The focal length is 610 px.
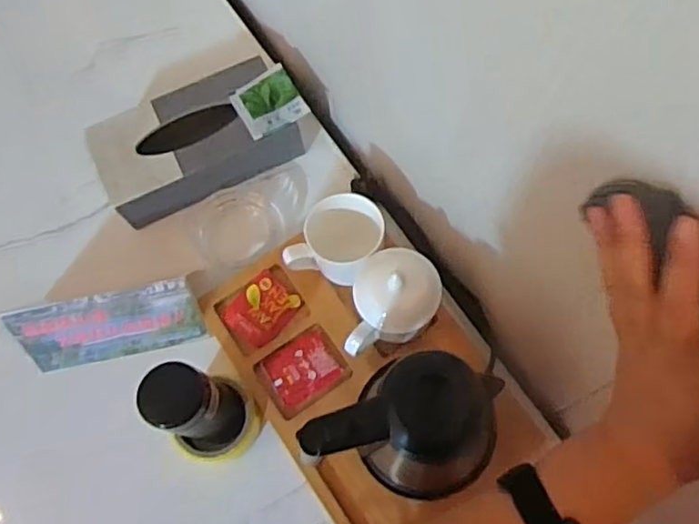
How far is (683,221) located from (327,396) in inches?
18.61

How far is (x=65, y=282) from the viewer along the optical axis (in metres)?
0.85

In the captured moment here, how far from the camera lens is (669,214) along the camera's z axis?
0.31 metres

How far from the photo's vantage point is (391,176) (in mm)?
755

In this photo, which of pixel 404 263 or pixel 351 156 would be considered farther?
pixel 351 156

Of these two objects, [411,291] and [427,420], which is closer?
[427,420]

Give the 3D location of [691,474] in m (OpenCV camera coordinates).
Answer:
(0.199, 0.123, 0.343)

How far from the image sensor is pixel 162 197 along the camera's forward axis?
77.4cm

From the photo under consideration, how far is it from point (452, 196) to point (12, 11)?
79.9cm

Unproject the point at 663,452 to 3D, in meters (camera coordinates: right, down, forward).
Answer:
(0.183, 0.111, 0.345)

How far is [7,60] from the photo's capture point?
3.421 ft

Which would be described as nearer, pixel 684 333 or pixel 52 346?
pixel 684 333

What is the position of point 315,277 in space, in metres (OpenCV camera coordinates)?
(-0.039, 0.020, 0.744)

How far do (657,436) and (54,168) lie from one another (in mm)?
1062

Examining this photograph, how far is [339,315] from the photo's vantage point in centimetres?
73.0

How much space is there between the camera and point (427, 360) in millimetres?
503

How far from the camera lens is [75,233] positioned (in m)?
1.13

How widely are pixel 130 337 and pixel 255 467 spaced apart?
0.693ft

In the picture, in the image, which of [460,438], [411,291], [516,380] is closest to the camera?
[460,438]

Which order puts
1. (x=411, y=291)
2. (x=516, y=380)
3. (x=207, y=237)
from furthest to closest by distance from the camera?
(x=207, y=237) → (x=516, y=380) → (x=411, y=291)

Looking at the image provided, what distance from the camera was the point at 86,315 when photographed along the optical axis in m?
0.71

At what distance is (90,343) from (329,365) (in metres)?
0.28

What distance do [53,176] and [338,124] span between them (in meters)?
0.57
